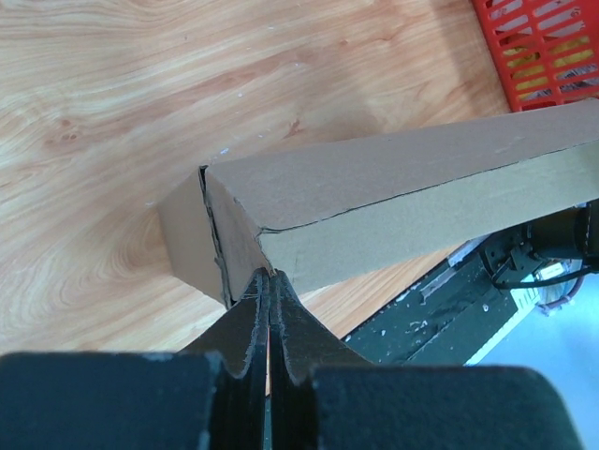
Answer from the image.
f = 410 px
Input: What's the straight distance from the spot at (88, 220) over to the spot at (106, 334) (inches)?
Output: I'd say 3.5 in.
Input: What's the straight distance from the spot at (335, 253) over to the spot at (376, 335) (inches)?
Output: I'd say 10.8 in.
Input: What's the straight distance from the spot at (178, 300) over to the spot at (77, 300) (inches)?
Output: I'd say 3.0 in.
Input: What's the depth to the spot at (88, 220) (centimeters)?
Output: I'd estimate 29.7 cm.
